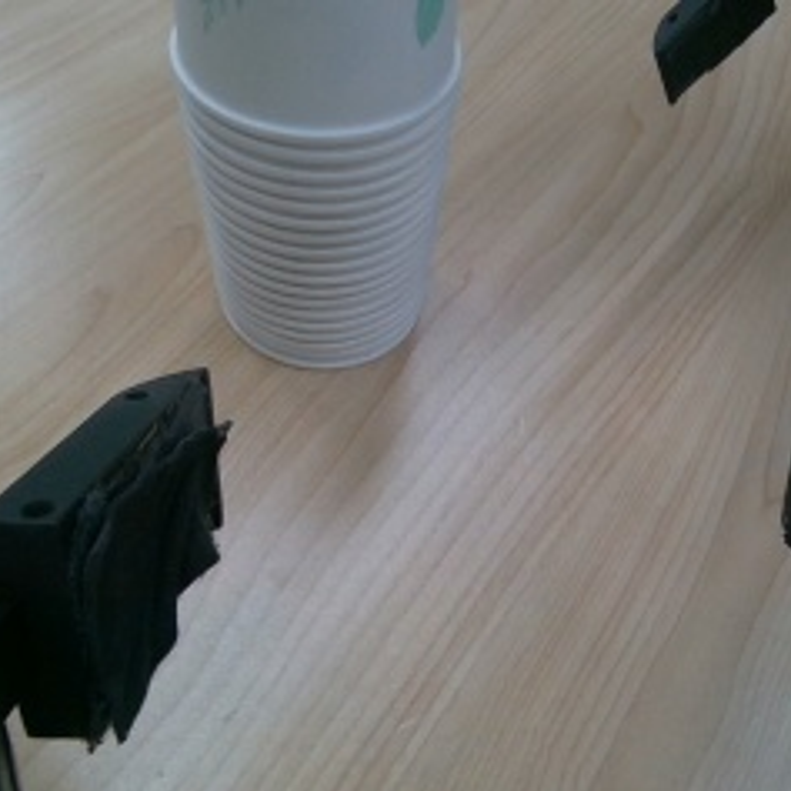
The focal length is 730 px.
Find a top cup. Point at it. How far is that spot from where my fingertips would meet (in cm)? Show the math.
Where the fingertips would meet: pixel (491, 449), depth ≈ 11.4 cm
Top cup: pixel (305, 65), depth ≈ 15.2 cm
Ahead = object depth - fingertip depth = 15.2 - 11.4 = 3.8 cm
Right of the fingertips ≈ -3.6 cm
Down from the fingertips ≈ -7.8 cm
Distance = √(ahead² + right² + down²) = √(3.8² + (-3.6)² + (-7.8)²) = 9.4 cm
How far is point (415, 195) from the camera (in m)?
0.194
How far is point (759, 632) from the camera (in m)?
0.210
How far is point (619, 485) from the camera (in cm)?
23.1
